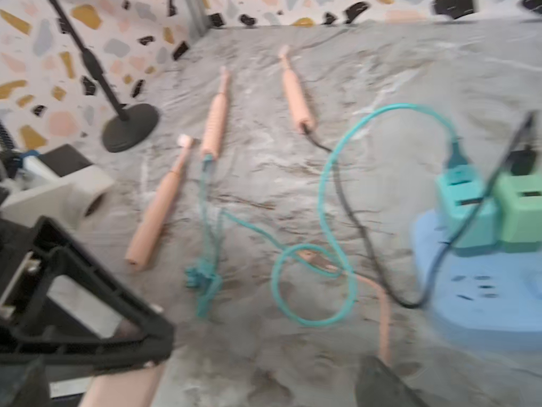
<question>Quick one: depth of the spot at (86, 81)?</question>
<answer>666 millimeters.</answer>
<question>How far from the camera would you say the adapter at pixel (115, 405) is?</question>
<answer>134 millimeters.</answer>
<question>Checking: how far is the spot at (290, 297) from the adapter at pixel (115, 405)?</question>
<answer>217 millimeters.</answer>
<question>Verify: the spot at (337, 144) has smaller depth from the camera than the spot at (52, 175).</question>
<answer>No.</answer>
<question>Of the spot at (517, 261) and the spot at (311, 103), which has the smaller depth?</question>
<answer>The spot at (517, 261).</answer>
